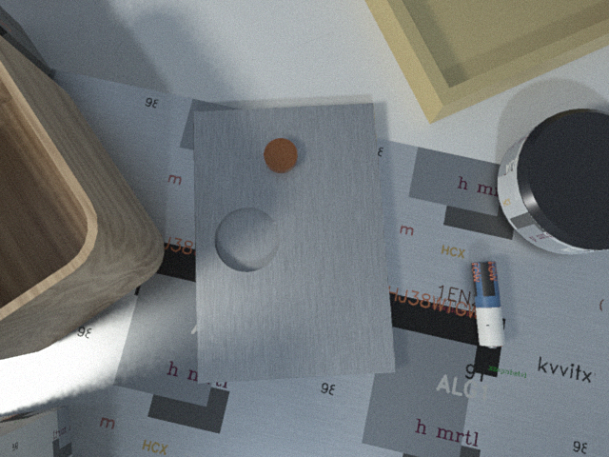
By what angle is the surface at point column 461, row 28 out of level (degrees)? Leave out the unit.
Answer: 0
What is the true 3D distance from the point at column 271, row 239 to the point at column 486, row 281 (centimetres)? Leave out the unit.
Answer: 13.3
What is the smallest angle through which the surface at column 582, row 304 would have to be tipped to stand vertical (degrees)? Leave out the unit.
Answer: 90
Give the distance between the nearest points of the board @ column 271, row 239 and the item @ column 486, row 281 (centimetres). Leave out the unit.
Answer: 5.3
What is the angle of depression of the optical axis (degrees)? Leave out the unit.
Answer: 81
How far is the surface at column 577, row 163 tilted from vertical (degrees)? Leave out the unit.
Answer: 90
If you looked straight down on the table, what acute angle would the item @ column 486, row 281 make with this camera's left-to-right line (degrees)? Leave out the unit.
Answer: 87
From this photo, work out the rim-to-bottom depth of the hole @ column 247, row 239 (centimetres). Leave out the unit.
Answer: 0.7
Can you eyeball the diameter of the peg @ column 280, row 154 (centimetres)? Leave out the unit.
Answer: 2.1
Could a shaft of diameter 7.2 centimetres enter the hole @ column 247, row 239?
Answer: no
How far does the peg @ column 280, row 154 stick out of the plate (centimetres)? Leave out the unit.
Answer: 0.6
